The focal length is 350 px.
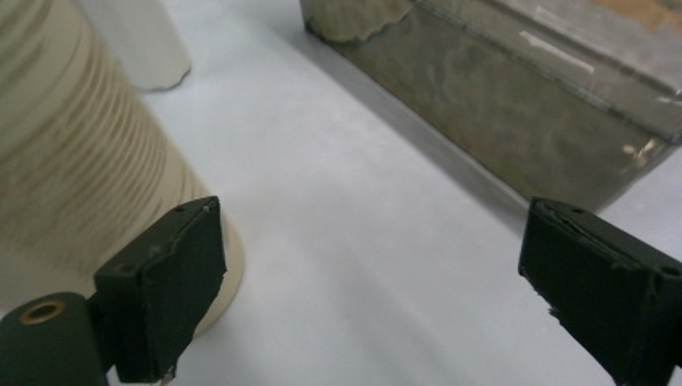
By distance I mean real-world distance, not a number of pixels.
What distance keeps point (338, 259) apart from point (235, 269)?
5.4cm

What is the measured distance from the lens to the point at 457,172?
21.2 cm

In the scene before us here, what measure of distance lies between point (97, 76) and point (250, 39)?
239 mm

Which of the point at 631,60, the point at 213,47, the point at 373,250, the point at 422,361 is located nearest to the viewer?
the point at 422,361

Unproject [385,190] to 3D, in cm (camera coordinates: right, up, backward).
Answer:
(2.7, 0.1, -20.9)

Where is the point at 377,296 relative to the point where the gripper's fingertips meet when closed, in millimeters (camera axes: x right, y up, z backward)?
(10, -46, -64)

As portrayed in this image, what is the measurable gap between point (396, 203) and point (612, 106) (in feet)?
0.357

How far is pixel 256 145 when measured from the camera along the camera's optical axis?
23.5 centimetres

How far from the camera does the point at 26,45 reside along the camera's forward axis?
6.7 centimetres

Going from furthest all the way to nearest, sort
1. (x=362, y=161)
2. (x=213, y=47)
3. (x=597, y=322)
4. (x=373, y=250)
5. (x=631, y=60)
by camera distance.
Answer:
1. (x=213, y=47)
2. (x=631, y=60)
3. (x=362, y=161)
4. (x=373, y=250)
5. (x=597, y=322)

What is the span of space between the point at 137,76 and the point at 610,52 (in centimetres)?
34.7

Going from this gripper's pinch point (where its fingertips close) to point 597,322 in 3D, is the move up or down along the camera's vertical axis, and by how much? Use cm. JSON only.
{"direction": "down", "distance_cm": 1.9}

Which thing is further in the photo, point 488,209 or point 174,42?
point 174,42

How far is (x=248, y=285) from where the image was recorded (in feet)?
0.603

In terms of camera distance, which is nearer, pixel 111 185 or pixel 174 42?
pixel 111 185

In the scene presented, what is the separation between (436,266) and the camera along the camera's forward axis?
182mm

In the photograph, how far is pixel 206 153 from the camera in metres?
0.234

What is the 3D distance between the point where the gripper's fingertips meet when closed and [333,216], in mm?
91

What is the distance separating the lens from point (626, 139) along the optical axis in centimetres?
12.8

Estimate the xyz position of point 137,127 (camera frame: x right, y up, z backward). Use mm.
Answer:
(-58, 19, -100)

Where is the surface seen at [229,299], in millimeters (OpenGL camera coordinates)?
(-56, -55, -177)

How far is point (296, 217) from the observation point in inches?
8.01

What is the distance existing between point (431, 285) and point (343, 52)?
0.185m

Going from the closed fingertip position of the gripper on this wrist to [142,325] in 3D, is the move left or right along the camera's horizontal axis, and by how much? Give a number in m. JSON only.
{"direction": "left", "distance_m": 0.044}

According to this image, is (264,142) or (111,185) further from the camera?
(264,142)

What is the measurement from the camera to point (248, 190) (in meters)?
0.216

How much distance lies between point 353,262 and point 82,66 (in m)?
0.142
